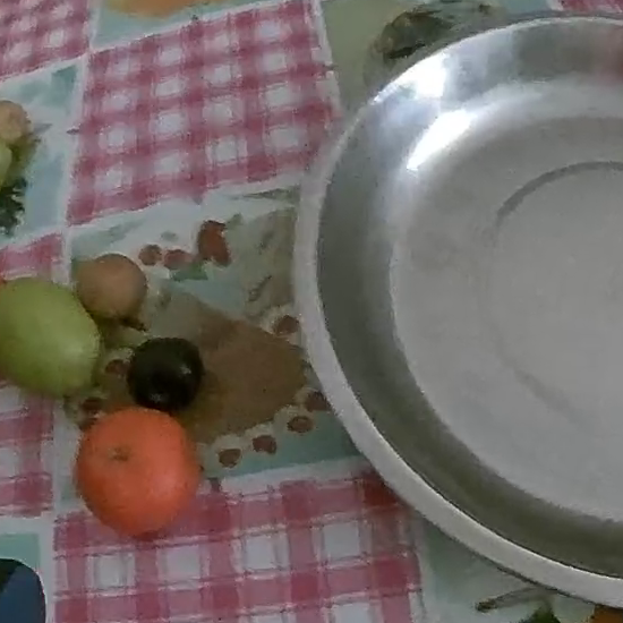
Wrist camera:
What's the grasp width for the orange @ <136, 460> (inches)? 1.5 in.
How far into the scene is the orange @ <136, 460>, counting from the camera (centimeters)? 19.7 cm.
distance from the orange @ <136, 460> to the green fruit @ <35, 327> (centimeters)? 6.4 cm.
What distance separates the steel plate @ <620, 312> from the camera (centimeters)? 22.8 cm.
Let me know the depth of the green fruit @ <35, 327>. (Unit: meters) 0.221 m.
